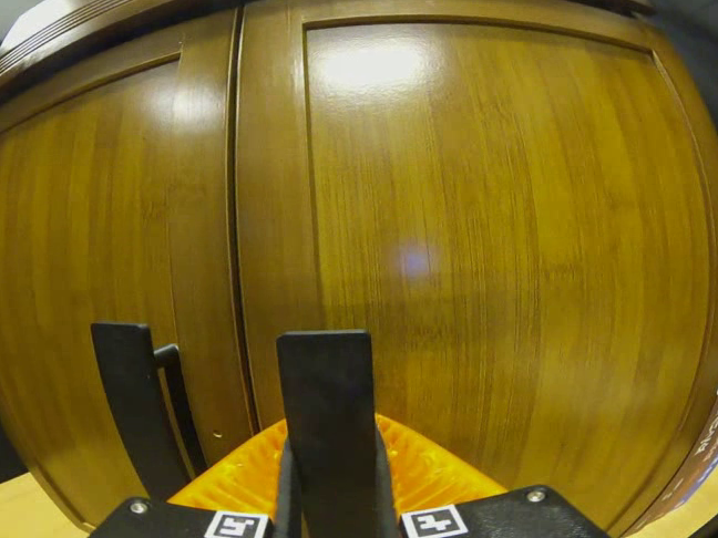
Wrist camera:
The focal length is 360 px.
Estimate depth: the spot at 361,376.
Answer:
4.4 inches
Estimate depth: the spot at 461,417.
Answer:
5.5 inches
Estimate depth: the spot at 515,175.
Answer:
5.3 inches
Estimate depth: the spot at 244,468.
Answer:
3.8 inches
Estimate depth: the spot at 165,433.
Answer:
4.8 inches
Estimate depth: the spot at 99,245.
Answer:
6.1 inches
